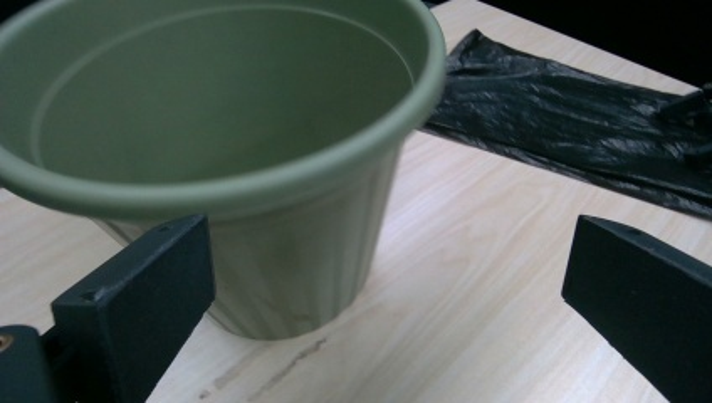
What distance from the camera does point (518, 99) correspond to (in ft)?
1.515

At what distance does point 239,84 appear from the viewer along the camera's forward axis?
304mm

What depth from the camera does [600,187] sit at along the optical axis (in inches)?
14.63

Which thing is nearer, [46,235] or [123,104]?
[123,104]

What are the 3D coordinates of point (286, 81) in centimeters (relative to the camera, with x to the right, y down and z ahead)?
(-5.8, -10.0, 30.2)

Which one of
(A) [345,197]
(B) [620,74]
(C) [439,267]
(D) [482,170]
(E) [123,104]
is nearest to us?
(A) [345,197]

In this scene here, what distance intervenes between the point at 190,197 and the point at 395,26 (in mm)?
165

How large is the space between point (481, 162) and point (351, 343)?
0.237 meters

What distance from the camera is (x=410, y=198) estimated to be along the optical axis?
362 millimetres

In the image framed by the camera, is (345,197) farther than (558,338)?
No

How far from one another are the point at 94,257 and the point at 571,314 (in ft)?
1.329

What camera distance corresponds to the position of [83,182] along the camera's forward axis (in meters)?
0.119

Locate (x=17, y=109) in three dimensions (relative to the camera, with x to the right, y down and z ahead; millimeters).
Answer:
(-171, -46, 183)

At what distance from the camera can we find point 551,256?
1.054 feet

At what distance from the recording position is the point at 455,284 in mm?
304

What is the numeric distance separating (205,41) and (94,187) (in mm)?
203

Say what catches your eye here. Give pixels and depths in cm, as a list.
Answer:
- crumpled black plastic bag [578, 118]: 43.8 cm
- empty olive-green plastic pot [227, 151]: 33.4 cm

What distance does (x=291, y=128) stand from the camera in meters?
0.327
